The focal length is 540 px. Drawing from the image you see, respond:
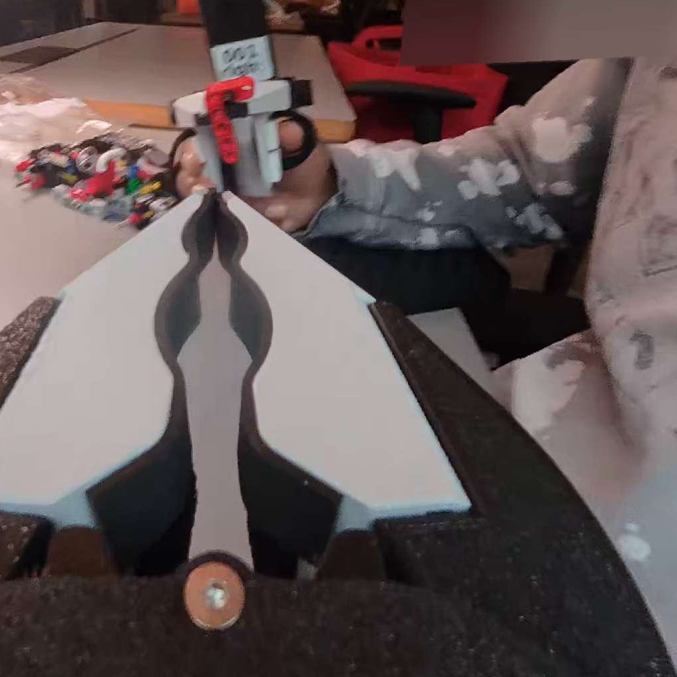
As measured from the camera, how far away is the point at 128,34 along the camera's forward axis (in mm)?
1350

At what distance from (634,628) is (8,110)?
2.430ft

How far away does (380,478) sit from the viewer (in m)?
0.073

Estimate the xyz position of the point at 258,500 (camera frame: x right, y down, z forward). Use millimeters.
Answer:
(-12, 22, 81)

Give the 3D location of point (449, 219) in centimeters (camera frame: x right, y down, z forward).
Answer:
(8.3, -10.0, 44.8)

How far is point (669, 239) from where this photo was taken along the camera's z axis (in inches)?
11.12

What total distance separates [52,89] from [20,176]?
36.0 centimetres

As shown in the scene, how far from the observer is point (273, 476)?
0.074m

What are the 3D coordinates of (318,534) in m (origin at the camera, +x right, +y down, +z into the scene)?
(-0.004, 0.025, 0.077)

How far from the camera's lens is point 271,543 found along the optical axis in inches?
9.88

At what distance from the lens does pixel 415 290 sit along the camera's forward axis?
417 millimetres

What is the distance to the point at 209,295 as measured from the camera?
39.7 centimetres

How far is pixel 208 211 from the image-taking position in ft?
0.391

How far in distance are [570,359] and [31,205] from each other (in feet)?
1.538

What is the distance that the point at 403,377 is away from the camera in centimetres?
8.7
